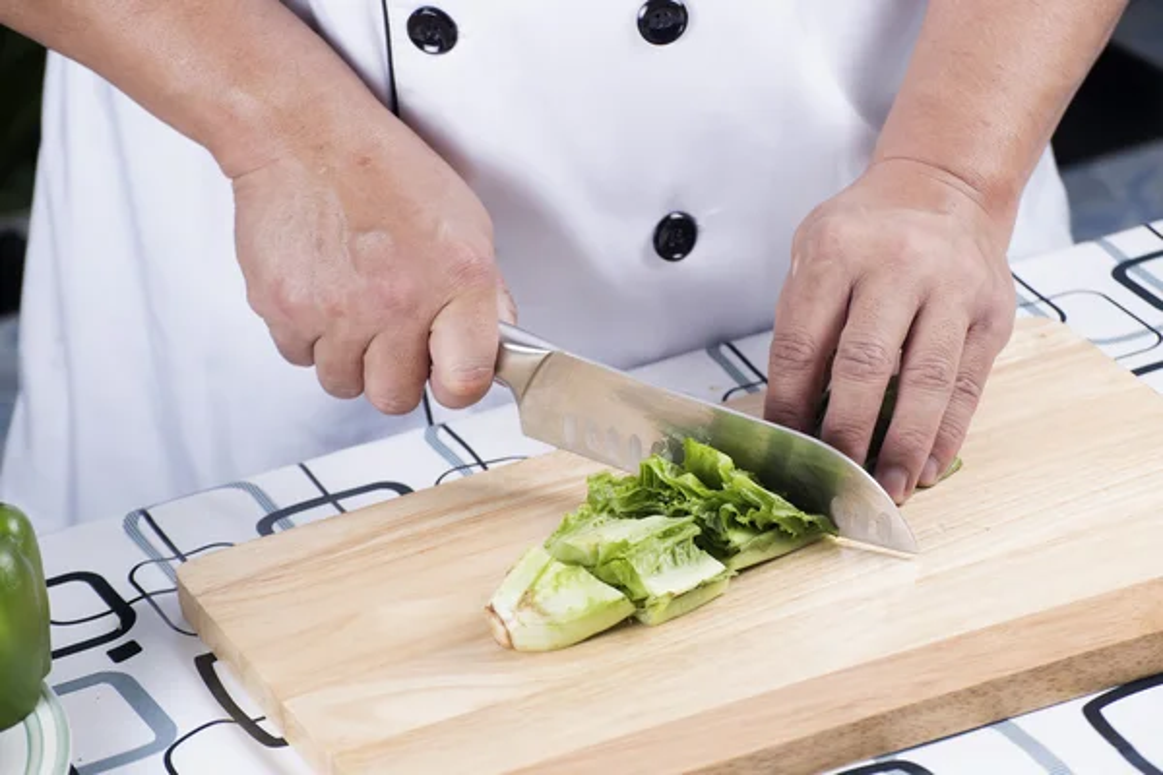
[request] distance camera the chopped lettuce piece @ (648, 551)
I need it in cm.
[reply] 109.4 centimeters
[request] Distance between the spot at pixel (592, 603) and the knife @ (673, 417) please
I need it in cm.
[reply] 10.4 centimeters
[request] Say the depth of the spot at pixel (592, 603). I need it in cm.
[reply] 107.4 centimeters
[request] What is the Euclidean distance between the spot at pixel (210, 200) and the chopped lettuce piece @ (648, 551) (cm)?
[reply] 33.2 centimeters
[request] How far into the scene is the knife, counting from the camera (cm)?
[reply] 113.9 centimeters
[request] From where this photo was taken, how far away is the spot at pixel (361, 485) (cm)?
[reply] 123.0 centimeters
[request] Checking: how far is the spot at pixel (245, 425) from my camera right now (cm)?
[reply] 134.1 centimeters
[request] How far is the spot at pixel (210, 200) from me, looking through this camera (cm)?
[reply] 130.3 centimeters
